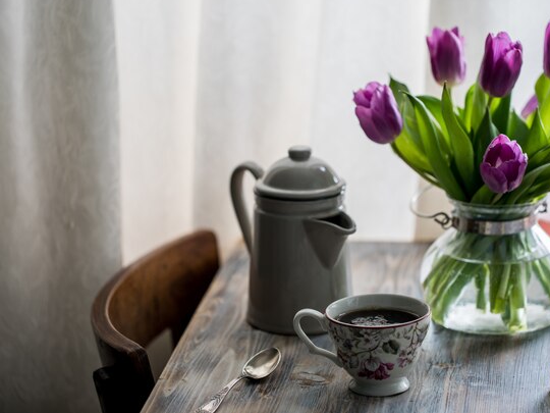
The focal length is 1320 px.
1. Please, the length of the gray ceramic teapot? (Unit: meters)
0.19
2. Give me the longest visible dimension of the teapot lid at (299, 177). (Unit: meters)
0.09
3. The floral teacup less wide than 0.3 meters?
Yes
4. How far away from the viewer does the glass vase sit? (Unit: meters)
1.32
